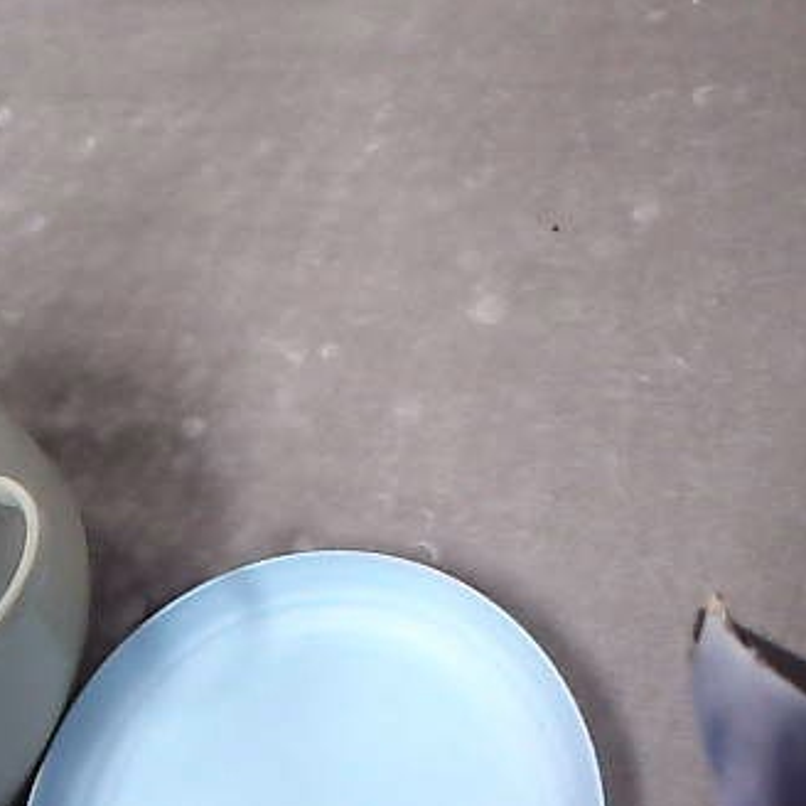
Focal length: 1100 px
tool tip to the blue plate at pixel <315, 782> = 280 mm.
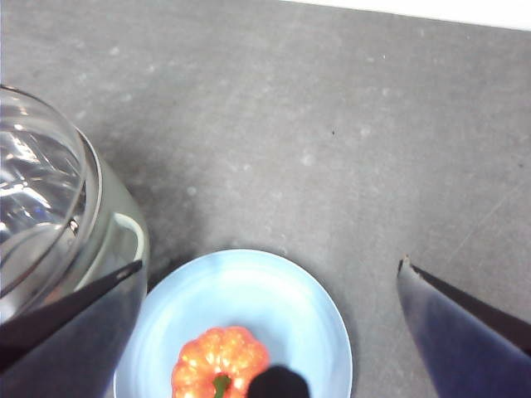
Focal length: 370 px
tool tip to the plate at pixel <250, 291> = 243 mm.
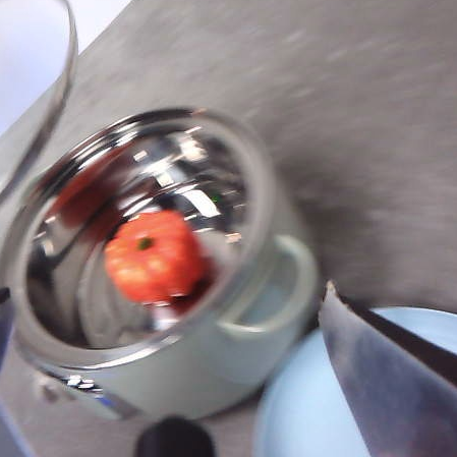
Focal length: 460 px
tool tip to the steamer = 206 mm.
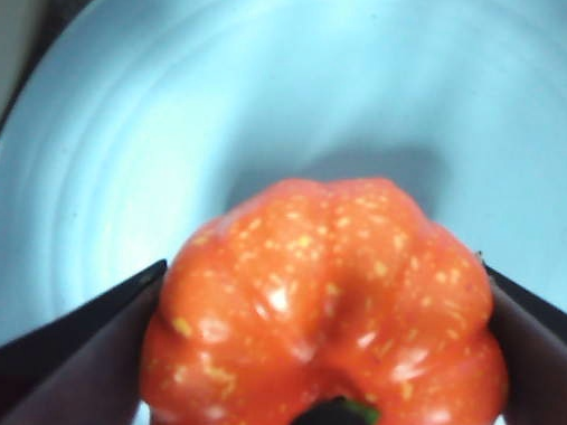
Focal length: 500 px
tool tip to the pumpkin = 43 mm.
